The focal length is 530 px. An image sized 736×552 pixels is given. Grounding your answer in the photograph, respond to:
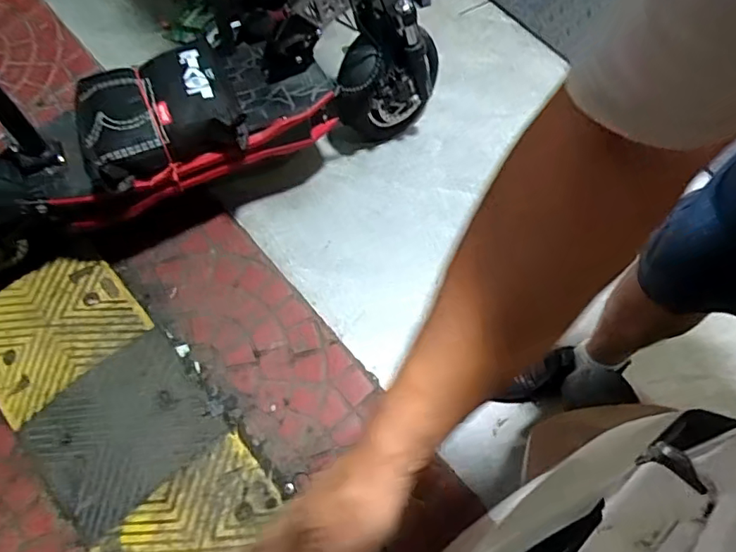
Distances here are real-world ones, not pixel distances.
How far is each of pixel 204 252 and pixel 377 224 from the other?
358mm

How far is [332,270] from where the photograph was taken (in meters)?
1.065

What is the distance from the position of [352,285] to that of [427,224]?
0.214 meters

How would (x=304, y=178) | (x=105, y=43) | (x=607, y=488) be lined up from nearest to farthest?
(x=607, y=488), (x=304, y=178), (x=105, y=43)

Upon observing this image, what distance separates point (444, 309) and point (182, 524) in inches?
29.86

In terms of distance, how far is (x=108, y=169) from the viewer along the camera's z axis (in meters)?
0.868

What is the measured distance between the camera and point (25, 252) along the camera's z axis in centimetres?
100.4

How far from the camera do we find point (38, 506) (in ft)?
3.092

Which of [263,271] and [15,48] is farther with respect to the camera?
[15,48]

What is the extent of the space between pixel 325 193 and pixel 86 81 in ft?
1.602

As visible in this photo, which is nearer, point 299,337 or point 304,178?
point 299,337

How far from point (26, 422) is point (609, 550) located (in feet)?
3.281

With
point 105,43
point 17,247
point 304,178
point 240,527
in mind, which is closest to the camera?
point 240,527

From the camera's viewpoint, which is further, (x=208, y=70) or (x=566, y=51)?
(x=566, y=51)

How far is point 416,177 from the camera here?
3.846ft

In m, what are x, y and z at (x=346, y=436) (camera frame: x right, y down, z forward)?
(-0.038, 0.286, 0.945)

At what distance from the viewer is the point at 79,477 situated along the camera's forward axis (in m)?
0.919

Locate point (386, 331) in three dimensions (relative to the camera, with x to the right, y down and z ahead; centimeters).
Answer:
(3.5, 10.6, 101.4)

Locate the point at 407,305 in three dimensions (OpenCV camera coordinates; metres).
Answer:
(0.077, 0.059, 1.039)

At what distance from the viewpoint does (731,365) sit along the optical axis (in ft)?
3.485

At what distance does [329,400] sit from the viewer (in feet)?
3.180

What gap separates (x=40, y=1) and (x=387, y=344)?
1.211 meters

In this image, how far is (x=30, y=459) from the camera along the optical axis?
938 millimetres
